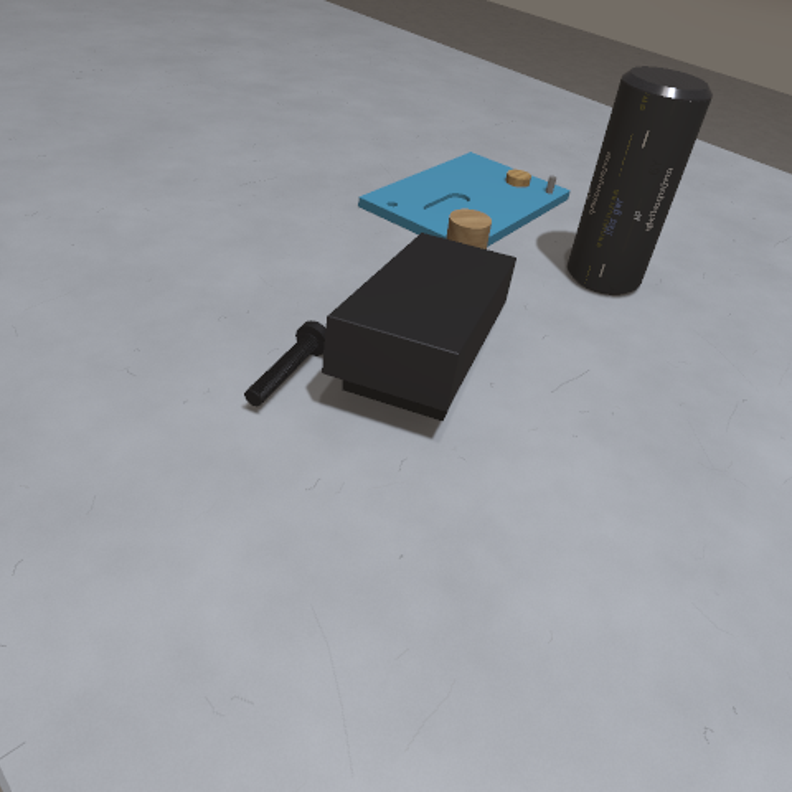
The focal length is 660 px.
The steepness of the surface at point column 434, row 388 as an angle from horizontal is 81°.
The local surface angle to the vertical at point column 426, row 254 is 81°.
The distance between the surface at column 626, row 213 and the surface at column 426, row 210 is 161 millimeters.
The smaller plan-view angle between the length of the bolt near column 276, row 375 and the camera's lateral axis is 65°.
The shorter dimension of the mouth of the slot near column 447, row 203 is 19 millimeters.
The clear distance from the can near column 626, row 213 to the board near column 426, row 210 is 55 millimeters.
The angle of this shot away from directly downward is 49°.
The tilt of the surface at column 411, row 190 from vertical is 90°.
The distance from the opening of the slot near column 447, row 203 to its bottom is 4 millimeters.
